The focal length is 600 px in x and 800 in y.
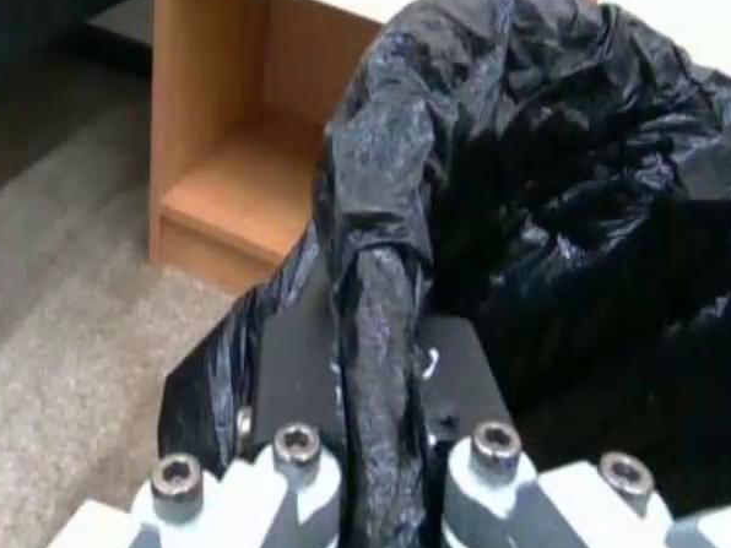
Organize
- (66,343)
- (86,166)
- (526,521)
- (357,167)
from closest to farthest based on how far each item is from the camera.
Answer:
1. (526,521)
2. (357,167)
3. (66,343)
4. (86,166)

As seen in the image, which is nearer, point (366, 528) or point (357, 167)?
point (366, 528)

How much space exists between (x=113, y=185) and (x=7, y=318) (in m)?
0.243

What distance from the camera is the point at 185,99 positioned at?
0.669 metres

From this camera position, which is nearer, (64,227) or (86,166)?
(64,227)

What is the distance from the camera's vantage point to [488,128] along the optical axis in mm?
154

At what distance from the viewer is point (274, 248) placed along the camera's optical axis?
26.13 inches

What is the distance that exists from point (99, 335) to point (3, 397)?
107 mm

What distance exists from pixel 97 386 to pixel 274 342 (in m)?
0.512

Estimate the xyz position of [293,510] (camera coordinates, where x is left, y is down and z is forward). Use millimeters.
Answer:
(10, 25, 84)

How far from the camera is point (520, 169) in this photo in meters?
0.171

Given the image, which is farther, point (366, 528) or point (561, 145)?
point (561, 145)

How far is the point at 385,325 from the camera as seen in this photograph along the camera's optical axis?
0.343 ft

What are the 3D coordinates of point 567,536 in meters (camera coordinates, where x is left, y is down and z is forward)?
(-0.025, 0.024, 0.076)

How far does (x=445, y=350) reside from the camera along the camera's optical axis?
113 millimetres

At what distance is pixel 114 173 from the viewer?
810mm

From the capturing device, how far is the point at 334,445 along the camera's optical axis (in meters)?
0.093

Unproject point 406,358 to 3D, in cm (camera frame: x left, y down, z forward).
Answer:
(-0.7, 1.1, 10.4)

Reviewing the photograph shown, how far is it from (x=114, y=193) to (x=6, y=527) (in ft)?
1.360

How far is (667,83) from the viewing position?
0.605 ft

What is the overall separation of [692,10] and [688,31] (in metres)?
0.012

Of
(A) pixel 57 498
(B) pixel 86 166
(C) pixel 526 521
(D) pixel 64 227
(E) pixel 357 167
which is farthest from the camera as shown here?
(B) pixel 86 166

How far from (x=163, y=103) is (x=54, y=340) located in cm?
21.9
